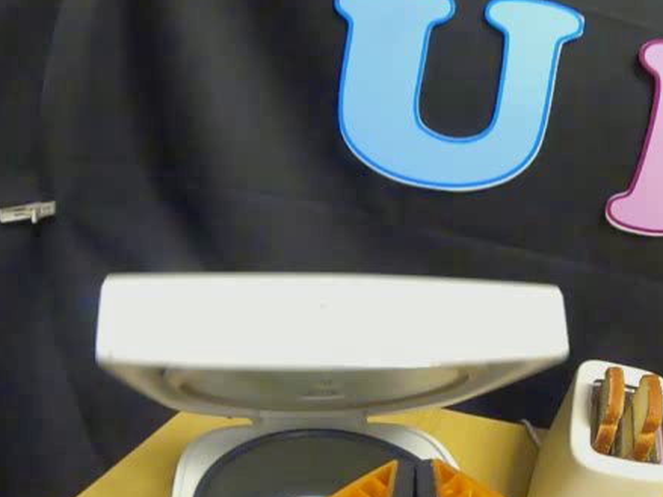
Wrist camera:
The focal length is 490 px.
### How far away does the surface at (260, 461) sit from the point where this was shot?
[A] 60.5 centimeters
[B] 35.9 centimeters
[B]

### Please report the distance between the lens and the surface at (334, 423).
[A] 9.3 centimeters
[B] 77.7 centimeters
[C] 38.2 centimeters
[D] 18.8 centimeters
[C]

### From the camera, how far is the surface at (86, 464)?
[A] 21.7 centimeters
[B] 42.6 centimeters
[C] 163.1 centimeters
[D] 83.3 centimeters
[D]

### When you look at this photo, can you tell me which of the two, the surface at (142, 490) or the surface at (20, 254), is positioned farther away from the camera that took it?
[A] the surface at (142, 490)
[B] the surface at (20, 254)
[B]

